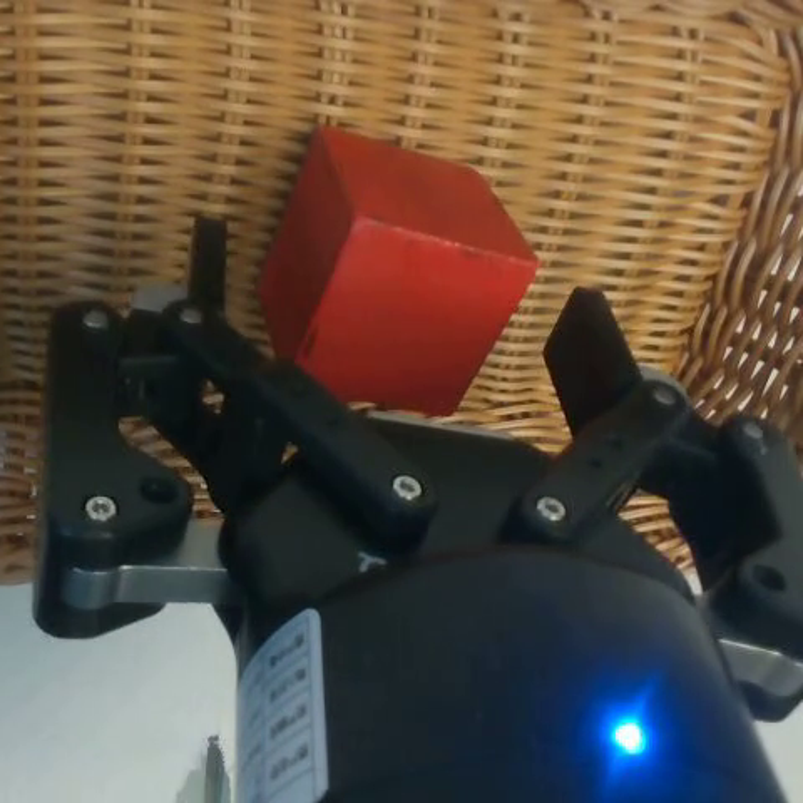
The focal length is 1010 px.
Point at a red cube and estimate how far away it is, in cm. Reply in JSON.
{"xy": [398, 268], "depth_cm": 23.9}
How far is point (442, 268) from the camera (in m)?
0.241
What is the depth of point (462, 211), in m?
0.254
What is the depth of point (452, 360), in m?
0.260
